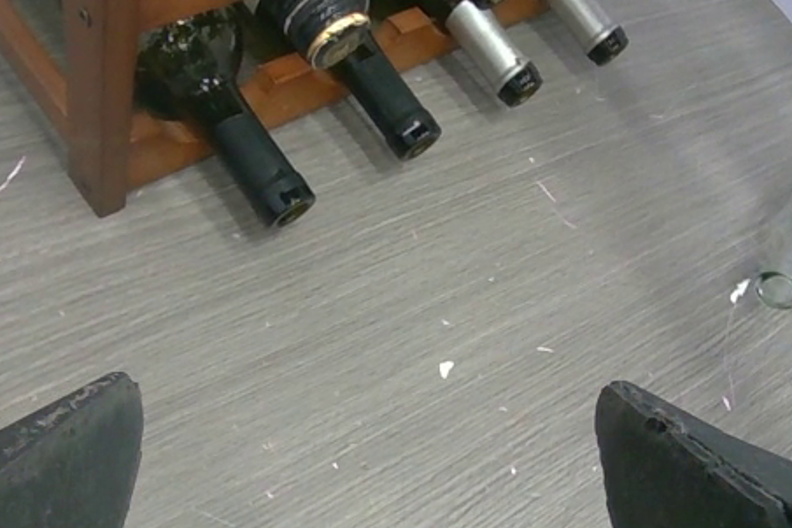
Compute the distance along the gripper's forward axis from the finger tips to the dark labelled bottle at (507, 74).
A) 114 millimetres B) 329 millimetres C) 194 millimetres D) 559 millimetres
B)
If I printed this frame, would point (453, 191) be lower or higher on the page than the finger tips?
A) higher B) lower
A)
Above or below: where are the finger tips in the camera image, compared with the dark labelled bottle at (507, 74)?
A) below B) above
A)
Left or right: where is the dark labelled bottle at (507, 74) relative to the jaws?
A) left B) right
B)
